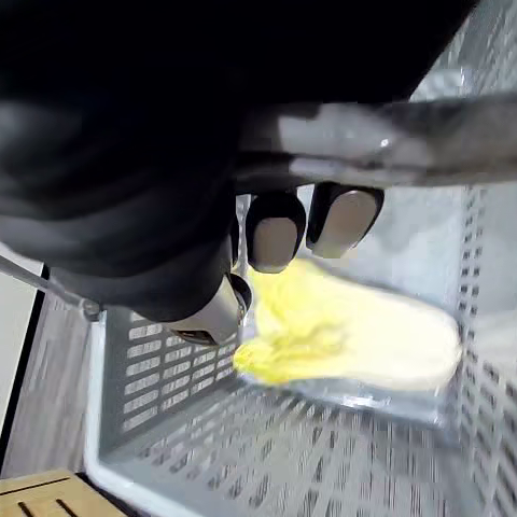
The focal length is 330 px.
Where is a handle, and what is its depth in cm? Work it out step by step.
Location: (391, 139)
Edges: (398, 102), (403, 185)
Size in pixels = sqrt((403 - 398)^2 + (185 - 102)^2) = 83 px
Real size ≈ 1.6 cm
Distance from the camera = focal length * real size / size in pixels = 330 * 1.6 / 83 = 6.4 cm
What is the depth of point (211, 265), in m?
0.076
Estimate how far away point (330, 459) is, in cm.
23.7
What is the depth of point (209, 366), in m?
0.331
